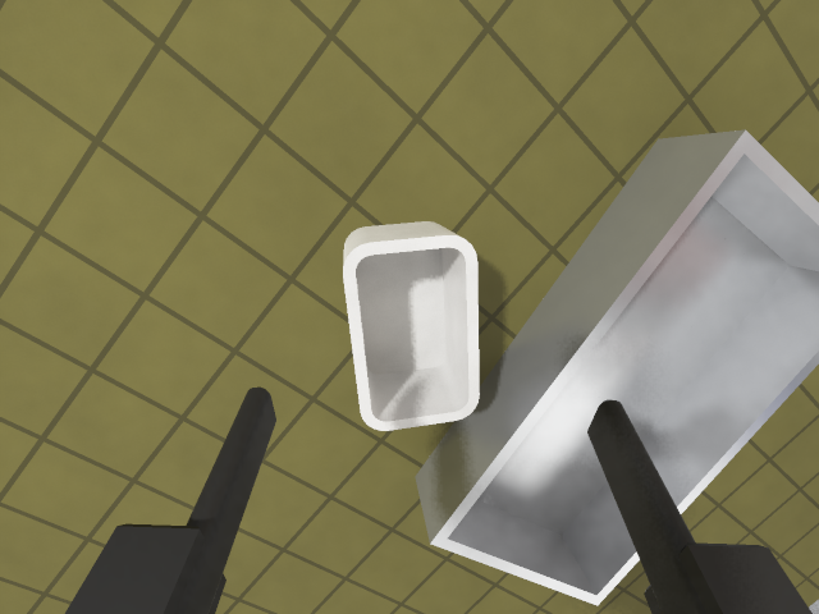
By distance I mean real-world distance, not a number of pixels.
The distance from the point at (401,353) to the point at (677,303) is 19.4 centimeters.
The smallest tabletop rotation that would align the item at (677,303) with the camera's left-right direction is 57 degrees.
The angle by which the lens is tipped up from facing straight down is 20 degrees.
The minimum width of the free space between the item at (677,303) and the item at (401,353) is 2.9 centimeters.
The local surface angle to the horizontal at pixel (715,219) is 0 degrees.
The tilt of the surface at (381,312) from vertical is 90 degrees.
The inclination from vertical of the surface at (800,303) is 0 degrees.
